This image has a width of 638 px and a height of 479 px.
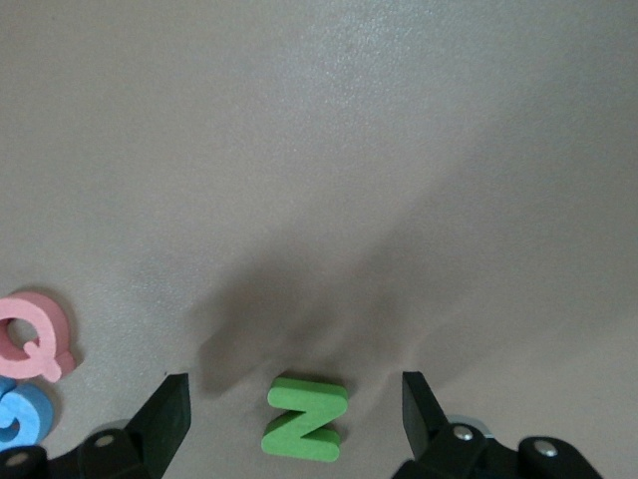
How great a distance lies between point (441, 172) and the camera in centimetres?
14.5

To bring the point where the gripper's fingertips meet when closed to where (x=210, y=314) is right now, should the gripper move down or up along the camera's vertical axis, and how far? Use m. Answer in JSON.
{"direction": "up", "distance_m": 0.030}

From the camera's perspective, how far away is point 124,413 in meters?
0.161

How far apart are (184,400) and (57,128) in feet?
0.373

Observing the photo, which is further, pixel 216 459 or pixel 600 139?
pixel 216 459

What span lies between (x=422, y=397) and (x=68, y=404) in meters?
0.144

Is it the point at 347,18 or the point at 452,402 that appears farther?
the point at 452,402

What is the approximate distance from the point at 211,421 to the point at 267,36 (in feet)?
0.504

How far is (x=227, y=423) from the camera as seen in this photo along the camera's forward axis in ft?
0.528

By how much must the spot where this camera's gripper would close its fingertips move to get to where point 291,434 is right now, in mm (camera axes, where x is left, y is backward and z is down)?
(1, 9, 18)

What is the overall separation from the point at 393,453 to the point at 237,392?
0.070 m

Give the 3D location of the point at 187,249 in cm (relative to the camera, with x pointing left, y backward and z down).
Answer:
(5.2, -15.0, 0.3)

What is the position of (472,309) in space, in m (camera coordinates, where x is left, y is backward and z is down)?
(-0.060, -0.153, 0.027)

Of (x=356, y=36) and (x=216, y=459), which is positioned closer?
(x=356, y=36)

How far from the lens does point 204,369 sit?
15.7cm

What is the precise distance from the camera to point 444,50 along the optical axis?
139mm

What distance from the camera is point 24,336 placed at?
155mm

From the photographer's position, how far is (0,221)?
149 millimetres

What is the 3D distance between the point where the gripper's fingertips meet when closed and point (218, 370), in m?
0.032

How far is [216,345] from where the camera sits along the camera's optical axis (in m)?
0.156

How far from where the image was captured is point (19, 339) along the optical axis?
155 mm

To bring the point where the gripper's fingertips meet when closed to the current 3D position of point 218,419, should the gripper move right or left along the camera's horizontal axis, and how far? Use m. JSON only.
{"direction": "left", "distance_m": 0.032}

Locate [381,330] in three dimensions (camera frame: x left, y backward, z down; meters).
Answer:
(-0.024, -0.154, 0.036)

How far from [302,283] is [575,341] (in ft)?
0.369

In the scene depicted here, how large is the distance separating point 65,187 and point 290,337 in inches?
4.14
